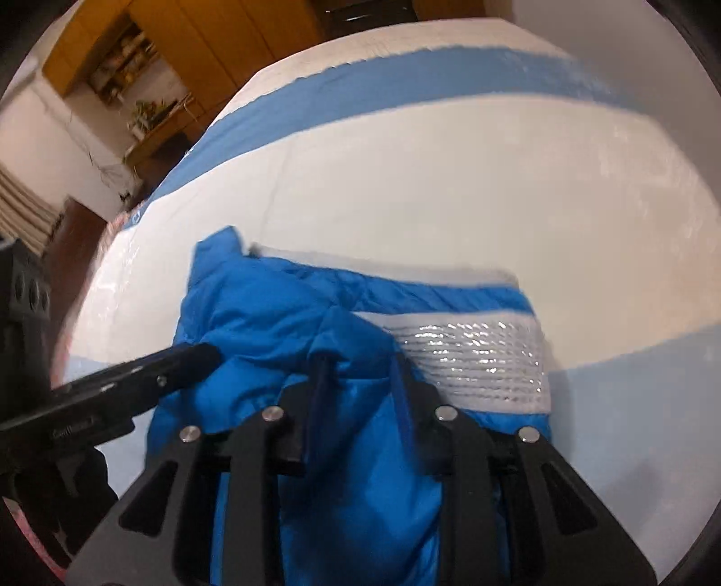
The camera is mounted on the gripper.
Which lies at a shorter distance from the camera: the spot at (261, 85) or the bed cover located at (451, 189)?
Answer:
The bed cover located at (451, 189)
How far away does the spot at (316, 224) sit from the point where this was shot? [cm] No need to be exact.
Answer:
27 cm
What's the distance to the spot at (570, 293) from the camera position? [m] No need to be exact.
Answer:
0.17 m
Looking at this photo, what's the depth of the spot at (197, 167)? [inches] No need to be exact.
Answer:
18 in
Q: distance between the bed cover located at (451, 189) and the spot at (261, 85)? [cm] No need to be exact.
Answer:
76 cm
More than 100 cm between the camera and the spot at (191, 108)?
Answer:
Yes
